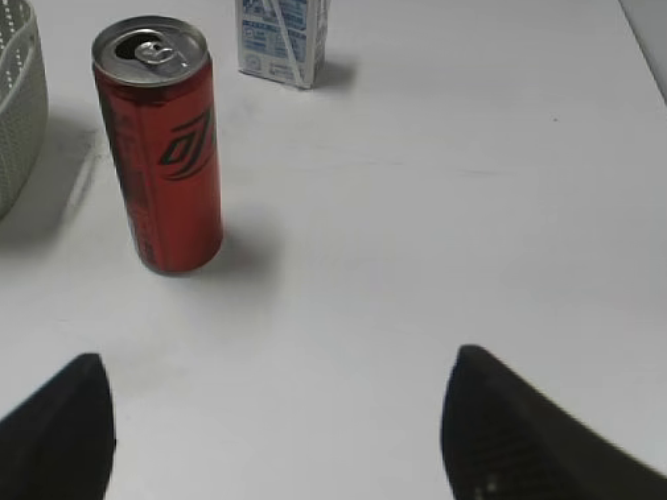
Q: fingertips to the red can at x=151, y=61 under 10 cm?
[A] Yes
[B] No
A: B
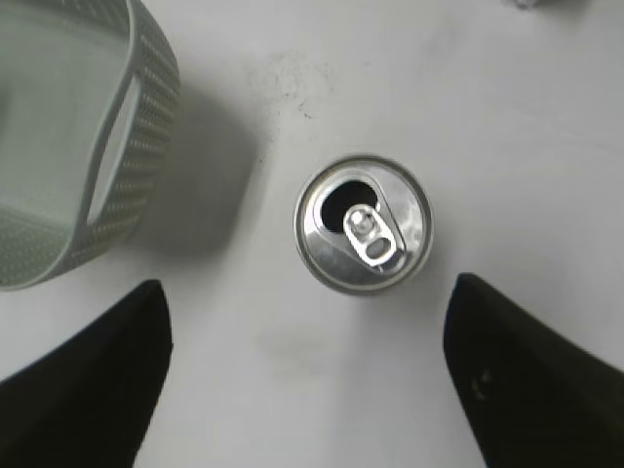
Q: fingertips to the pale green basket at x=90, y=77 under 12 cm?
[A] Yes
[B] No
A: B
